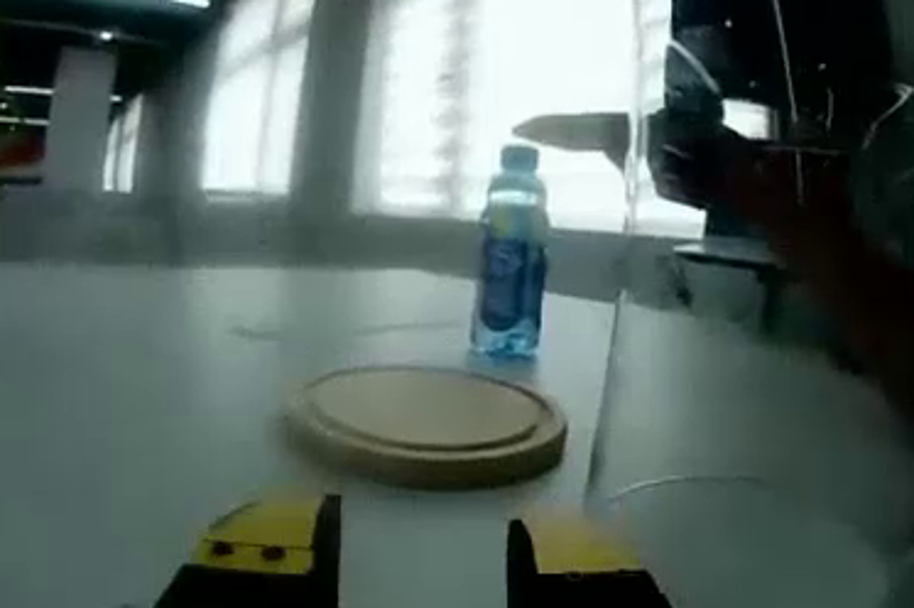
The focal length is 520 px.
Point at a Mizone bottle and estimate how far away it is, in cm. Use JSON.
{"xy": [503, 256], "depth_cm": 51.7}
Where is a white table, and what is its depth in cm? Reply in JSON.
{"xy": [8, 422], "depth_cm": 22.1}
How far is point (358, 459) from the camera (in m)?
0.251
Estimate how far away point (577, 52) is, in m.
1.575
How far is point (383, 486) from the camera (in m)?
0.239
